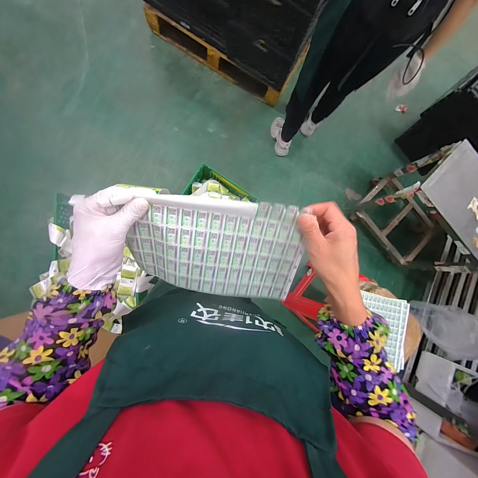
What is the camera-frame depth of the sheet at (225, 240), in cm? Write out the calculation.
Opposite edges: (125, 239), (303, 254)
Physical span across the view: about 27.6 cm
Apparent span = sqrt((303 - 125)^2 + (254 - 239)^2) = 179 px
Focal length: about 210 px
Distance from the camera = focal length * physical span / apparent span = 210 * 27.6 / 179 = 32.4 cm
